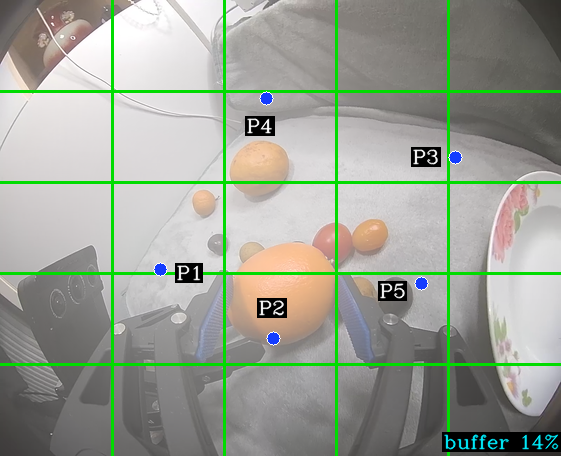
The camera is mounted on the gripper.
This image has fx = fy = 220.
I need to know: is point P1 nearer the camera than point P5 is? Nope
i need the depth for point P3 Around 155 mm
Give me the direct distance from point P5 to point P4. Around 343 mm
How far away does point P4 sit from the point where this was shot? Around 323 mm
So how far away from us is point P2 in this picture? Around 110 mm
